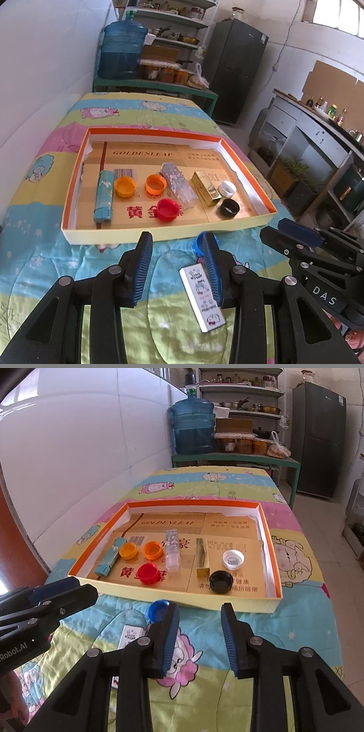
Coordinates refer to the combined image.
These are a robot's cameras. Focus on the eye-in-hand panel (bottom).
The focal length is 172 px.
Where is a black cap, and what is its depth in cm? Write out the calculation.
Location: (221, 582)
Edges: (209, 582), (233, 582)
Apparent size = 233 - 209 = 24 px
Real size ≈ 3.0 cm
Distance from the camera = focal length * real size / apparent size = 172 * 3.0 / 24 = 21.5 cm
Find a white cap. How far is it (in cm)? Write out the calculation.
Location: (233, 560)
Edges: (222, 557), (243, 562)
Apparent size = sqrt((243 - 222)^2 + (562 - 557)^2) = 22 px
Real size ≈ 3.1 cm
Distance from the camera = focal length * real size / apparent size = 172 * 3.1 / 22 = 24.2 cm
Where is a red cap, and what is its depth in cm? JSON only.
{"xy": [148, 574], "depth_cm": 23.7}
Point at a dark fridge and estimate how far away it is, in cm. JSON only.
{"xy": [318, 441], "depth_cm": 118.7}
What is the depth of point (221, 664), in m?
0.154
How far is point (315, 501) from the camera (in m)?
1.593
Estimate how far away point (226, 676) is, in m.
0.144
